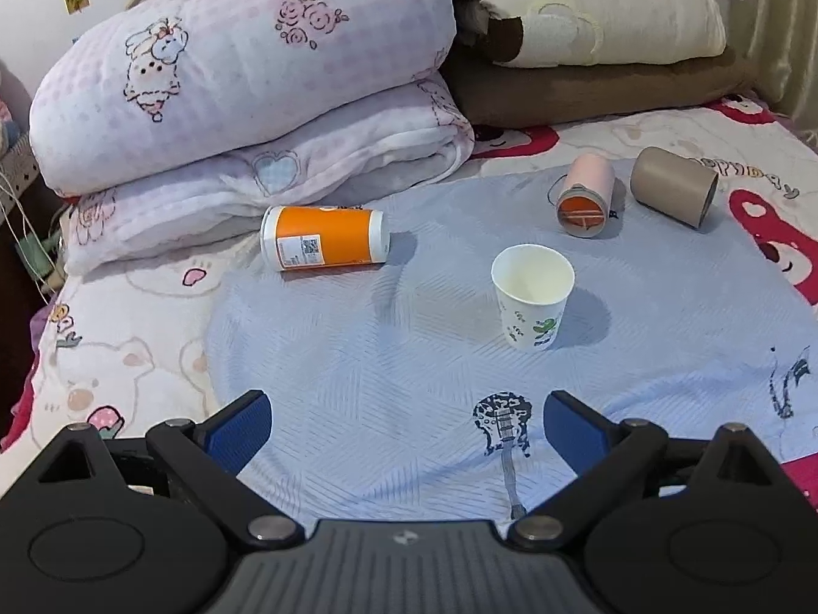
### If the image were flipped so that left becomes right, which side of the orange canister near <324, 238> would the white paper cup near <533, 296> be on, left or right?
left

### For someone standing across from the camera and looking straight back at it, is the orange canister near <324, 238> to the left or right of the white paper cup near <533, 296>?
right

